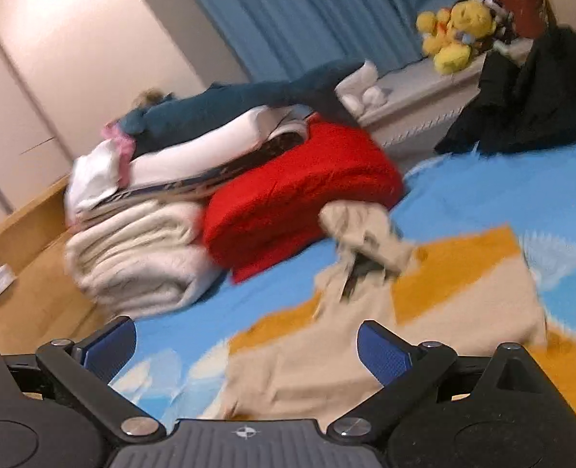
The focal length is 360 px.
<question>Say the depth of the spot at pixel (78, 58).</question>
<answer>1.367 m</answer>
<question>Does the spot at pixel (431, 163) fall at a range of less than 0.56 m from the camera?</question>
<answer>no</answer>
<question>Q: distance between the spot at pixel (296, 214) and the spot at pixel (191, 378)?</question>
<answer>0.496 m</answer>
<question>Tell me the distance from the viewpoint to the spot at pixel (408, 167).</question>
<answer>1.126 m</answer>
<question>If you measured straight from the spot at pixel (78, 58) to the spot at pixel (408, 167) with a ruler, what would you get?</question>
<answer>1.509 m</answer>
